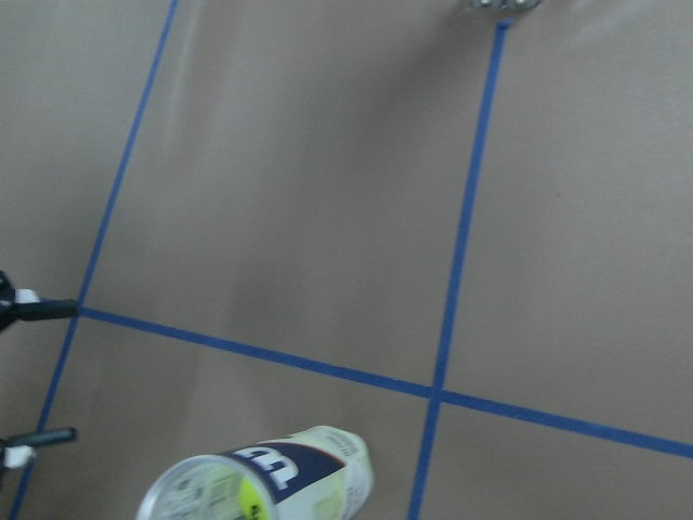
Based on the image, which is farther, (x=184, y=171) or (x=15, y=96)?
(x=15, y=96)

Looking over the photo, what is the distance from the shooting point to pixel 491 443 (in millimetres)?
407

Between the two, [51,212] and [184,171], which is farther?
[51,212]

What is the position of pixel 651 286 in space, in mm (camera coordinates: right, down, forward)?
(245, 23, 400)

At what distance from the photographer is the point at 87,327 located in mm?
547

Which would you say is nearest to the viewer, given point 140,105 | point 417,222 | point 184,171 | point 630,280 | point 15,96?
point 630,280

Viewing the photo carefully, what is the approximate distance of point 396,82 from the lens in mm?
507

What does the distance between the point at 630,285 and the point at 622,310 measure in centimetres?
2.2

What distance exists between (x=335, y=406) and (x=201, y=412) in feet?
0.45

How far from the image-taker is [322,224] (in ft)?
1.62

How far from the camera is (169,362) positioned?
1.668 ft

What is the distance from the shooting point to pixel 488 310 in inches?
16.98

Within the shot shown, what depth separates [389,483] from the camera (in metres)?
0.42

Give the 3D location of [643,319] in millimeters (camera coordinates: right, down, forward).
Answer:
(236, 48, 396)

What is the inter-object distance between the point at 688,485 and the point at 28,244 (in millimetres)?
700

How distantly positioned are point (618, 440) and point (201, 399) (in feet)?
1.20

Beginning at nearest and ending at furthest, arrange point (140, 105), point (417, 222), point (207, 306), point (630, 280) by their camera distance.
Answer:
point (630, 280)
point (417, 222)
point (207, 306)
point (140, 105)

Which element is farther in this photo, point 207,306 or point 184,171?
point 184,171

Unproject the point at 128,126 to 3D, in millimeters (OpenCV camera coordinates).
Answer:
(-261, -158, 597)

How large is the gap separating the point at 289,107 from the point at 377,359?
28.1 cm

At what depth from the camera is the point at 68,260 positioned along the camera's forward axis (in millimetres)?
576

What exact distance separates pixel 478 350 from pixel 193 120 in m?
0.40

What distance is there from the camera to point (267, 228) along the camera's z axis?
0.51 metres
